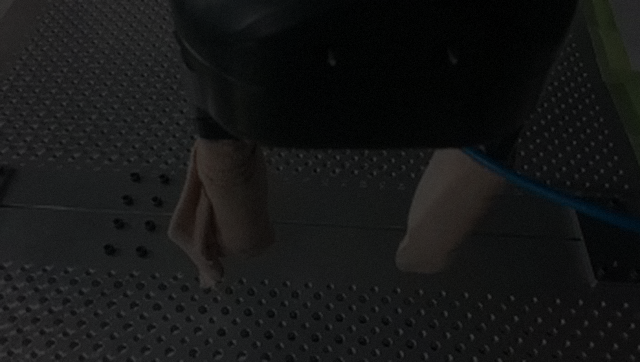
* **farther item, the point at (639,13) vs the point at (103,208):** the point at (639,13)
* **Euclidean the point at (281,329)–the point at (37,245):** 24.8 cm
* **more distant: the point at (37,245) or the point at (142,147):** the point at (142,147)
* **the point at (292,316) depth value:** 48.4 cm
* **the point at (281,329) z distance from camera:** 47.0 cm
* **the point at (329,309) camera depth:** 48.4 cm
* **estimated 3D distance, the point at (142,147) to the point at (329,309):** 27.9 cm
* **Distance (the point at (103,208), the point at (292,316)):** 22.2 cm
